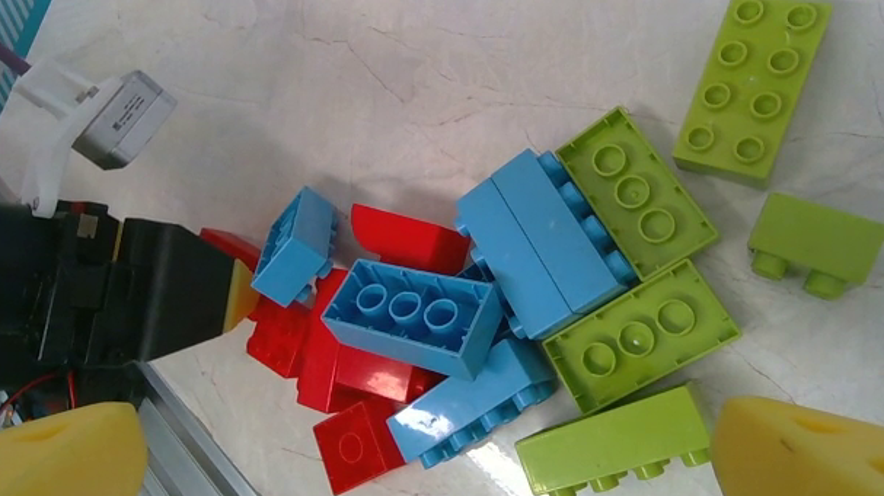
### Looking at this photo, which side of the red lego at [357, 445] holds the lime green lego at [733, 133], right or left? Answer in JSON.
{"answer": "right"}

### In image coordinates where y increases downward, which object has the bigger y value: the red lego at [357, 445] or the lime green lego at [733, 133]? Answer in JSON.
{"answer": "the red lego"}

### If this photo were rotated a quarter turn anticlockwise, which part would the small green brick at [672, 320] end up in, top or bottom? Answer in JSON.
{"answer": "top"}

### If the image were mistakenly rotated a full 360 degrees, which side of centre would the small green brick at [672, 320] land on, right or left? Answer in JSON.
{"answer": "right"}

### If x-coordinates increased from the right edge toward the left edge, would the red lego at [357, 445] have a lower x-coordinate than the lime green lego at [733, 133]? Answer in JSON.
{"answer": "no"}

